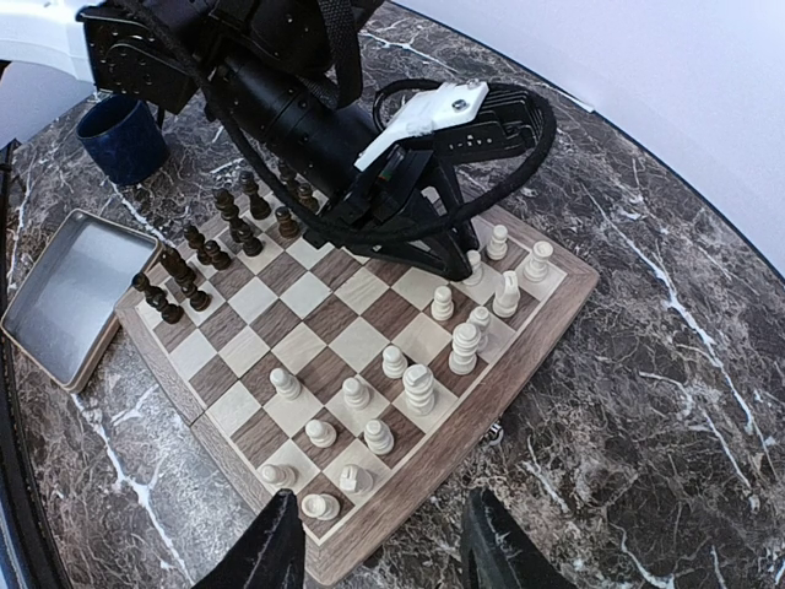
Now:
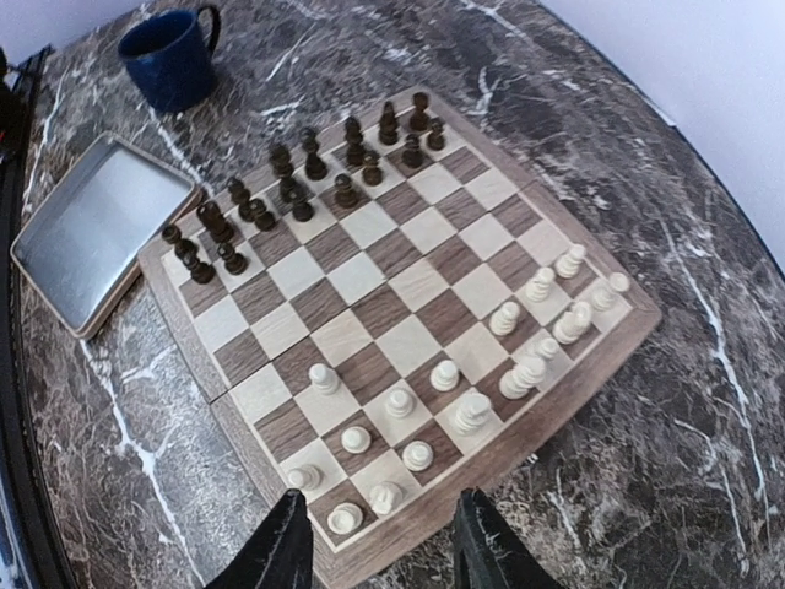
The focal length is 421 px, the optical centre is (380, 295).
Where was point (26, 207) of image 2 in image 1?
[11, 286]
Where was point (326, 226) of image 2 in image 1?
[275, 256]
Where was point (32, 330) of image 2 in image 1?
[27, 393]
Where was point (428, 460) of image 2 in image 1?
[390, 441]
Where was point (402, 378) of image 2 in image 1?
[357, 373]
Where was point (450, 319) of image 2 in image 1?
[394, 315]
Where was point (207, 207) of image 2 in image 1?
[168, 253]
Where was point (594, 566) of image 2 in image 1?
[588, 528]
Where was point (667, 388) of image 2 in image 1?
[625, 344]
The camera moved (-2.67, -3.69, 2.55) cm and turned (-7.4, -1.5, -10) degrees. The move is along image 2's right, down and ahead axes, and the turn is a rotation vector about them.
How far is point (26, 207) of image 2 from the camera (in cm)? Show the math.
In image 1: (11, 286)
Lens distortion: too large to triangulate
Depth ≈ 35.1 cm
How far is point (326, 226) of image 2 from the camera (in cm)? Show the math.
In image 1: (275, 256)
Lens distortion: small
Without the rotation = (275, 256) rotated by (7.4, 1.5, 10) degrees = (298, 184)
Disparity in y = 184 - 226 = -42 px
Pixels from centre = 184 - 295 = -111 px
Depth = (focal length * move down - pixels from centre * move ahead) / disparity = (421 * (-3.69) - (-111) * 2.55) / (-42) = (-1553.49 - (-283.05)) / (-42) = -1270.44 / (-42) = 30.2 cm
